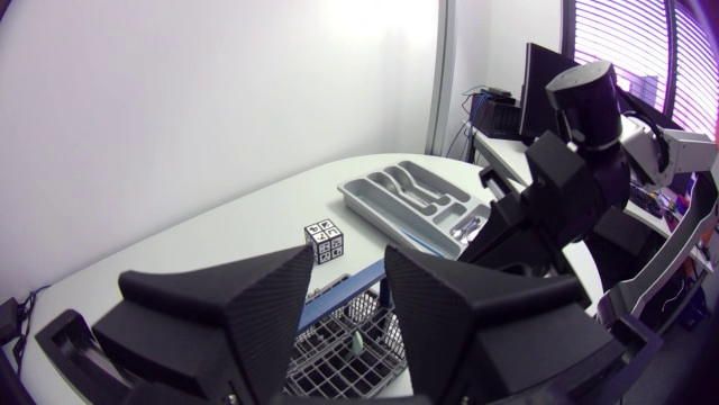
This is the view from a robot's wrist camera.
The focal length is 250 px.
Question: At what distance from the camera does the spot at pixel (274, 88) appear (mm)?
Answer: Depth: 645 millimetres.

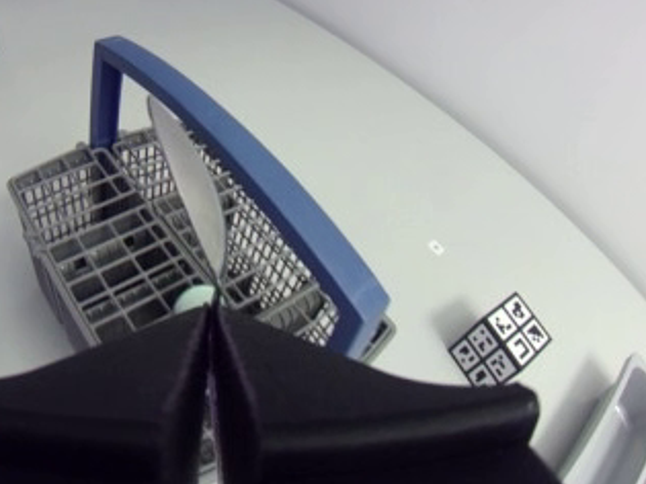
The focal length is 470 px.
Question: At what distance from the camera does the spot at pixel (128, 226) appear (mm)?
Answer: Depth: 261 millimetres.

